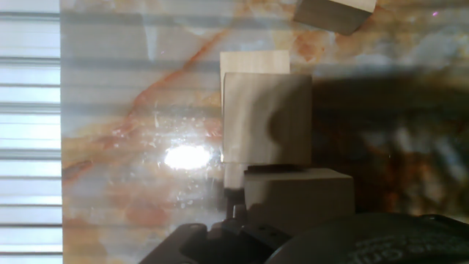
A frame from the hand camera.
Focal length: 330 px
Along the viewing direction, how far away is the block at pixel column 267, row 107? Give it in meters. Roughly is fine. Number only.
0.22
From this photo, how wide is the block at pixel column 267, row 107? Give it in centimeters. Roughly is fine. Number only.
6
